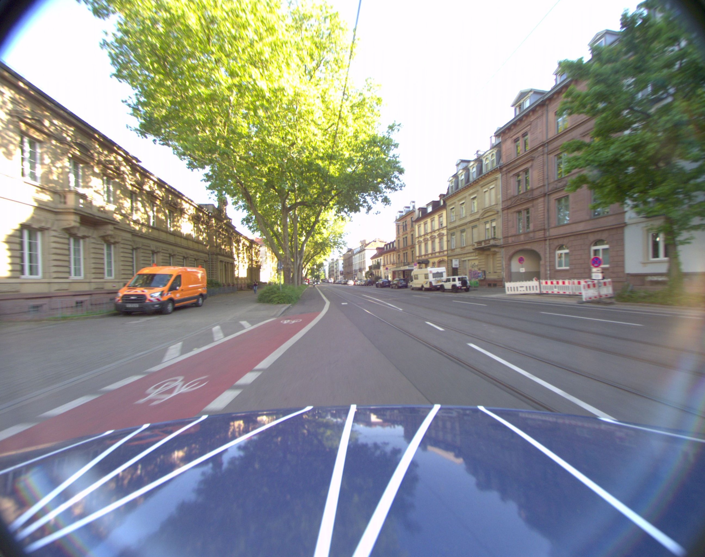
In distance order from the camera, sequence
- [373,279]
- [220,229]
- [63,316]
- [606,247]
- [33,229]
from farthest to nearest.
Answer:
[373,279]
[220,229]
[606,247]
[33,229]
[63,316]

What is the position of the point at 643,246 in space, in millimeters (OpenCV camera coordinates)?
(17991, -2138, 15373)

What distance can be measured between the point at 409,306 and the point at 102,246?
1858cm

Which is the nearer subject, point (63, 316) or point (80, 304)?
point (63, 316)

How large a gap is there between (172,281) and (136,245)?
9293 millimetres

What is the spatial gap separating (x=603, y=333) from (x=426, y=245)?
37.9m

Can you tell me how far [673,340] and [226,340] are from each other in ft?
38.3

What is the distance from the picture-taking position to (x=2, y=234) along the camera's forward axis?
9.91 meters

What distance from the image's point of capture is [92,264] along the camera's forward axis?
554 inches

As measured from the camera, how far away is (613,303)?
12.8m

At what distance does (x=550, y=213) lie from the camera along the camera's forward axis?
21094 millimetres

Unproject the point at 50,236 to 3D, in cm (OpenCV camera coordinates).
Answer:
(-1454, -213, 1186)

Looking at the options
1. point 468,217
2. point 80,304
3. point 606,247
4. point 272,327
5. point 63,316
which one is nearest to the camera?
point 272,327

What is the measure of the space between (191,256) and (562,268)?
35.4 m

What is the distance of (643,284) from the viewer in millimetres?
15387

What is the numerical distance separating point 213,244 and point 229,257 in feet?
17.2

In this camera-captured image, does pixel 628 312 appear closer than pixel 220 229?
Yes

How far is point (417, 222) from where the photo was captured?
46382mm

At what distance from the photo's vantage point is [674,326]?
7530 mm

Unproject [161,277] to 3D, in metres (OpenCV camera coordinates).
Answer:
(-9.79, -0.19, 12.56)

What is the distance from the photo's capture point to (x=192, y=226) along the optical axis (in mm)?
27120

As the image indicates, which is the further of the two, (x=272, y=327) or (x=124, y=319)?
(x=124, y=319)

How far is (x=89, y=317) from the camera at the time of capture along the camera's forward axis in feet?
38.0
